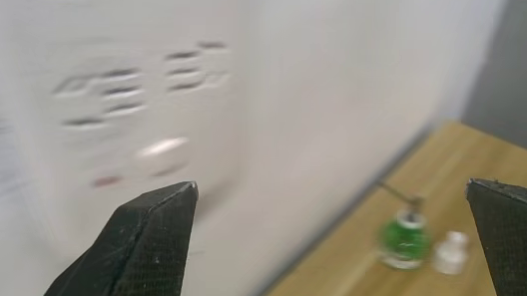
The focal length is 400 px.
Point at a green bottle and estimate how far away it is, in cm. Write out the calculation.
Location: (404, 240)
Endpoints: (404, 209), (404, 268)
Apparent size = 268 - 209 = 59 px
Physical size ≈ 5.7 cm
Distance from the camera = focal length * physical size / apparent size = 400 * 5.7 / 59 = 38.6 cm
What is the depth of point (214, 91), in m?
0.170
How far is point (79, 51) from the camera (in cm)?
11.6
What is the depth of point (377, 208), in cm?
44.4
